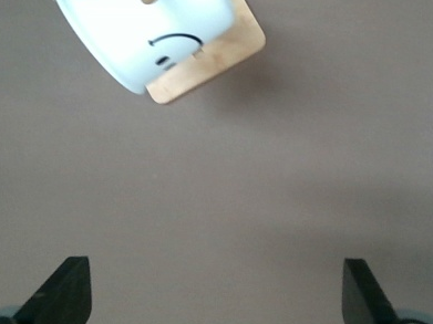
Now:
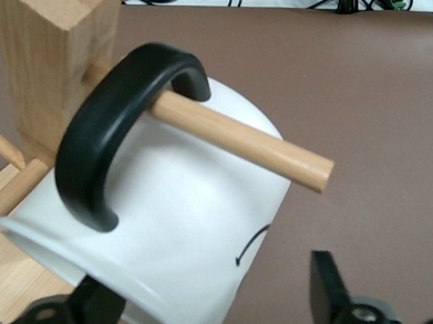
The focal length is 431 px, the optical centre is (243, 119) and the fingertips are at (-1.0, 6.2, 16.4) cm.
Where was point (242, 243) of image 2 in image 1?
[156, 34]
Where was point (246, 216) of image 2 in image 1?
[164, 18]
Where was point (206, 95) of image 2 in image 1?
out of view
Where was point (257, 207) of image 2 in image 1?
[180, 20]
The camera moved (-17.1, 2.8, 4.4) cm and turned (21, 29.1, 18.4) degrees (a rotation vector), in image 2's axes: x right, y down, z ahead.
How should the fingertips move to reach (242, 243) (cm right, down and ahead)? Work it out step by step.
Match in image 1: (156, 34)
Lens distortion: small
Without the rotation = (156, 34) rotated by (-21, -29.1, -18.4) degrees = (-129, 280)
Shift in x = -129 - 242 = -371 px
Pixels from centre = -129 - 243 = -372 px
Depth = (focal length * move right - pixels from centre * move ahead) / shift = (431 * (-17.1) - (-372) * 4.4) / (-371) = (-7370.1 - (-1636.8)) / (-371) = -5733.3 / (-371) = 15.5 cm
Right of the camera = (x - centre x) * depth / focal length = (242 - 243) * 15.5 / 431 = 0.0 cm
Down from the camera = (y - centre y) * depth / focal length = (243 - 119) * 15.5 / 431 = 4.5 cm
From the fingertips = (right, down, depth) - fingertips = (0.0, 4.5, 15.5) - (-1.0, 6.2, 16.4) = (1.0, -1.7, -0.9) cm
Between the fingers? no
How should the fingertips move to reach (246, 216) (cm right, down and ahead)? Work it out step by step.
Match in image 1: (164, 18)
Lens distortion: small
Without the rotation = (164, 18) rotated by (-21, -29.1, -18.4) degrees = (-119, 255)
Shift in x = -119 - 246 = -365 px
Pixels from centre = -119 - 243 = -362 px
Depth = (focal length * move right - pixels from centre * move ahead) / shift = (431 * (-17.1) - (-362) * 4.4) / (-365) = (-7370.1 - (-1592.8)) / (-365) = -5777.3 / (-365) = 15.8 cm
Right of the camera = (x - centre x) * depth / focal length = (246 - 243) * 15.8 / 431 = 0.1 cm
Down from the camera = (y - centre y) * depth / focal length = (216 - 119) * 15.8 / 431 = 3.6 cm
From the fingertips = (right, down, depth) - fingertips = (0.1, 3.6, 15.8) - (-1.0, 6.2, 16.4) = (1.1, -2.6, -0.6) cm
Between the fingers? no
